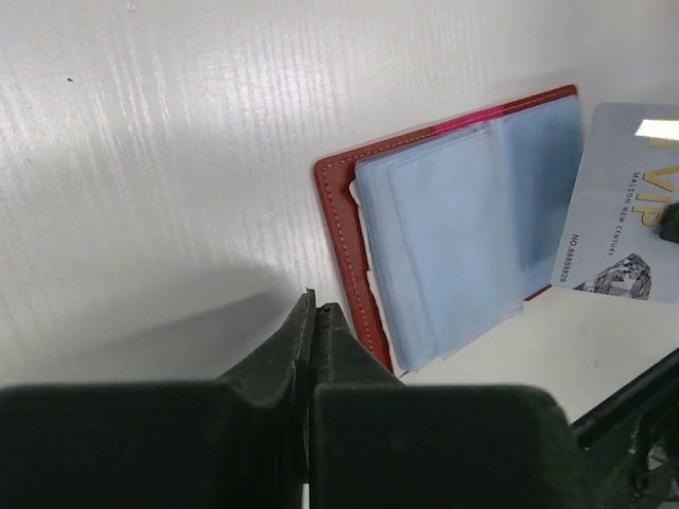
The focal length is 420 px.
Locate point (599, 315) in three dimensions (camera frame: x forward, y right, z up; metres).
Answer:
(0.275, 0.172, -0.037)

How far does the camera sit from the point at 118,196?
0.414 feet

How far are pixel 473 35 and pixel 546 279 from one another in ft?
0.426

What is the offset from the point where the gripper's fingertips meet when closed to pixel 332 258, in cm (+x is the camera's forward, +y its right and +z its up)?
(1.7, 0.3, 1.9)

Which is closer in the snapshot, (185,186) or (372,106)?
(185,186)

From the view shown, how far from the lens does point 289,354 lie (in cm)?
9.4

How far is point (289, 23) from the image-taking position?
0.142 m

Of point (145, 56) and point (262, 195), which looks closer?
point (145, 56)

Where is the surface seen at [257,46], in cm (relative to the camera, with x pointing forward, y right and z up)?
(13.8, -2.8, 7.1)

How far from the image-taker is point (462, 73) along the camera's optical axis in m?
0.181

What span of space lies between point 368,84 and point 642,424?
36.0 centimetres

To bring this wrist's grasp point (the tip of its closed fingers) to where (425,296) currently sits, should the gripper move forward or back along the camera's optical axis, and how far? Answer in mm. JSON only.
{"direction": "forward", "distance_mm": 32}

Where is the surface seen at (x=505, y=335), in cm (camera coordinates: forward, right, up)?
(22.9, 9.0, -4.2)

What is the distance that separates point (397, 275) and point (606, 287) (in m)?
0.100

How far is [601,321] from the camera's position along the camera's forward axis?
10.94 inches

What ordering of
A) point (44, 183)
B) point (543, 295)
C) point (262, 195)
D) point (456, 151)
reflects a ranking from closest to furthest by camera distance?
point (44, 183), point (262, 195), point (456, 151), point (543, 295)

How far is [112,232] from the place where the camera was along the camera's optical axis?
12.7 centimetres

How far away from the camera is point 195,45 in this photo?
129mm

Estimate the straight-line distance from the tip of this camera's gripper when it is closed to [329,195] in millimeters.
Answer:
44

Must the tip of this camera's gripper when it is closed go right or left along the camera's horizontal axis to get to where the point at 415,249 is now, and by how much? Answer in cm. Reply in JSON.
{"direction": "right", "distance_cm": 3.7}

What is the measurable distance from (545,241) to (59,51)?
0.712 feet

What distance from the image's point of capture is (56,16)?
0.111 meters

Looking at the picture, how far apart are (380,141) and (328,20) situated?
0.047 m

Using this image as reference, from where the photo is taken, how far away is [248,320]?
0.154 m

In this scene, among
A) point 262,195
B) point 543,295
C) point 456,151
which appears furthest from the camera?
point 543,295

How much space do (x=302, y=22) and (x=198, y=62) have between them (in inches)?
1.57

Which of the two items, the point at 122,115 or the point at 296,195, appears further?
the point at 296,195
